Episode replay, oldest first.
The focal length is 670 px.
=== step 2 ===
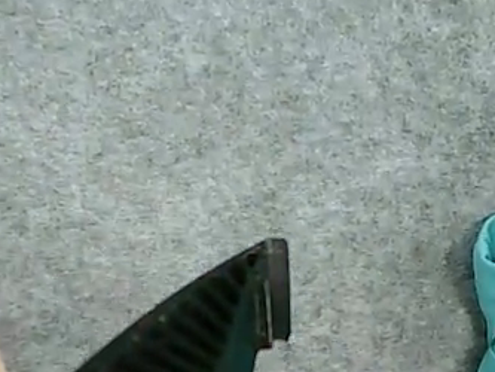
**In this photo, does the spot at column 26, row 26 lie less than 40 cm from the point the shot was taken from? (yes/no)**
yes

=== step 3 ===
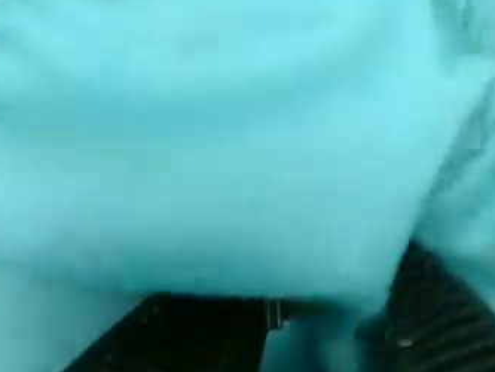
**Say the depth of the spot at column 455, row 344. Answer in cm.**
9.1 cm

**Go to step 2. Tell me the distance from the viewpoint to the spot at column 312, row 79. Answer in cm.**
20.2 cm

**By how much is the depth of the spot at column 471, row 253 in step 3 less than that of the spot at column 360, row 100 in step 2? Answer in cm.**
9.4 cm

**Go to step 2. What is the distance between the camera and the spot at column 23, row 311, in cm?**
23.8 cm

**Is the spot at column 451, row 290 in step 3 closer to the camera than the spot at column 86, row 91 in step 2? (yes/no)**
yes

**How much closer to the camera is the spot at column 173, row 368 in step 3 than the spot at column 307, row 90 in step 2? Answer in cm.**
10.8 cm

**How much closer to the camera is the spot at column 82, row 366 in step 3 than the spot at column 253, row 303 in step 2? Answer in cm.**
2.3 cm

